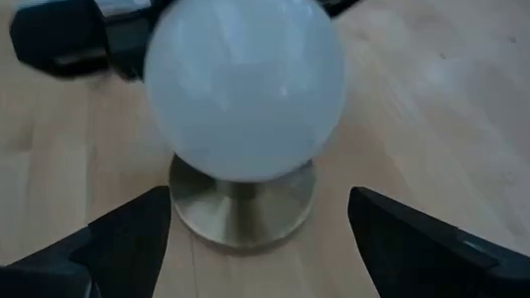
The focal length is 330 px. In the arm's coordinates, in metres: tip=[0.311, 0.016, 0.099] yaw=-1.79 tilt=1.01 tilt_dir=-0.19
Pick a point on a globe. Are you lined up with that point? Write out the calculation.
Globe: pixel (245, 74)
Going straight down, the gripper lands at: (255, 281)
Gap right in the image ~ -0.004 m
Gap up in the image ~ 0.036 m
Image right, in the arm's axes = (cos(yaw), sin(yaw)) = (cos(-1.79), sin(-1.79)) = (-0.217, -0.976)
Image up, in the arm's axes = (-sin(yaw), cos(yaw)) = (0.976, -0.217)
Move = gap right * image right + gap up * image up = -0.004 * (-0.217, -0.976) + 0.036 * (0.976, -0.217) = (0.036, -0.004) m
Goal = tip + move = (0.311, 0.016) + (0.036, -0.004) = (0.347, 0.012) m
Length of the move = sqrt(0.036**2 + (-0.004)**2) = 0.036 m
Lined up (within 0.02 m)? 0.036 >= 0.02, so no
